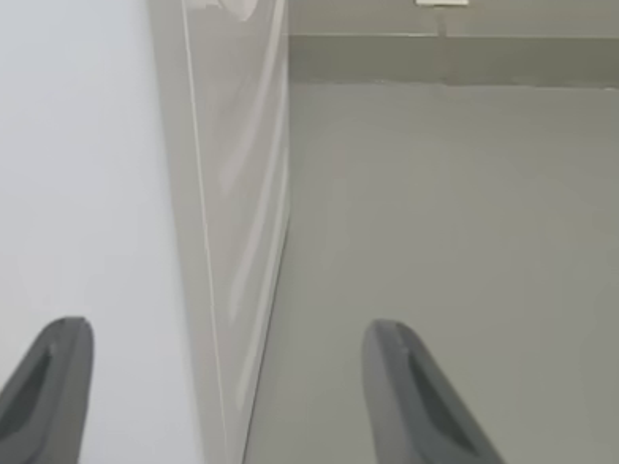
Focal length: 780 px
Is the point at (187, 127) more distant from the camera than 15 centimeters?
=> yes
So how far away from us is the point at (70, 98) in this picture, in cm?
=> 29.4 centimeters
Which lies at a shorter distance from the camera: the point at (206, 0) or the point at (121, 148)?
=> the point at (121, 148)
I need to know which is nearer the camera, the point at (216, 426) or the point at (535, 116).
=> the point at (216, 426)
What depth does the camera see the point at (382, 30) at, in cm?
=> 106.5 centimeters
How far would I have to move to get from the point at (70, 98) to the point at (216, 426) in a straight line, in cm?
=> 22.5 centimeters
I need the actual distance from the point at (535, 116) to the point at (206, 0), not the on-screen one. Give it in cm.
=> 70.7 centimeters
